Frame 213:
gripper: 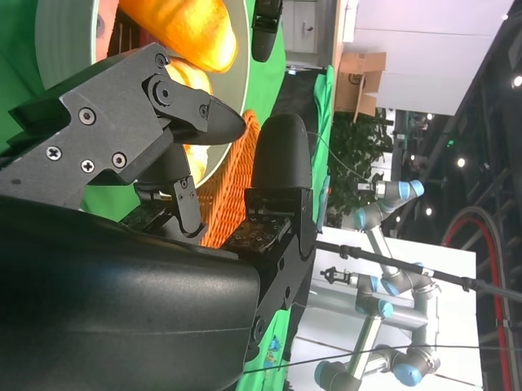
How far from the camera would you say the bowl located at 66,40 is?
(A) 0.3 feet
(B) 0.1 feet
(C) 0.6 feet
C
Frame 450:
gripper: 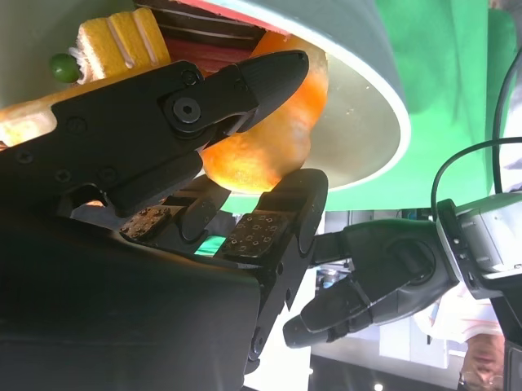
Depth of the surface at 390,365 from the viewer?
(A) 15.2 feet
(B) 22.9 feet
A
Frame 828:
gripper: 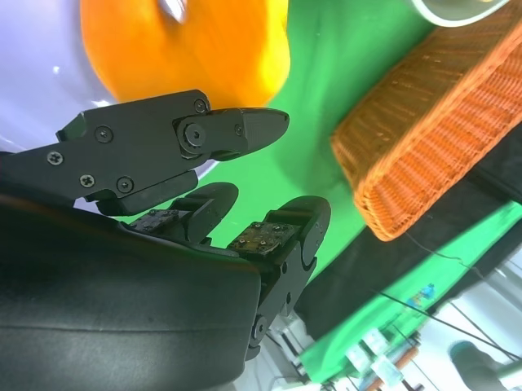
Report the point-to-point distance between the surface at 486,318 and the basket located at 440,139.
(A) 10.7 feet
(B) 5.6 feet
B
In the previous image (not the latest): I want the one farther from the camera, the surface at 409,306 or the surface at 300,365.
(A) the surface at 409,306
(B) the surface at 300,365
B
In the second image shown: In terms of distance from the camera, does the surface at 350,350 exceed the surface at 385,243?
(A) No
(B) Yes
B
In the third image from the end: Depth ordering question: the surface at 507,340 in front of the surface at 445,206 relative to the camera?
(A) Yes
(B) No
A
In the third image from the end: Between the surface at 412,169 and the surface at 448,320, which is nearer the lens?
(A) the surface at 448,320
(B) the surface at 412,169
A
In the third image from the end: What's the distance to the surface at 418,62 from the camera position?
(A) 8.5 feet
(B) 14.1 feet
A
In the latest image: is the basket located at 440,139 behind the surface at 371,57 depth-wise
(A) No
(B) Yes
B
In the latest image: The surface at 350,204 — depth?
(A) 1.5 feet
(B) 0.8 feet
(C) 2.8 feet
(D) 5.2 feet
A
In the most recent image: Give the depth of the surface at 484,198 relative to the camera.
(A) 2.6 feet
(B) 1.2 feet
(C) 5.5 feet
A
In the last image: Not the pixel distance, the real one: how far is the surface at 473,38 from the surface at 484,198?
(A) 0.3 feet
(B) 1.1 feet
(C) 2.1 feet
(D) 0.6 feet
C
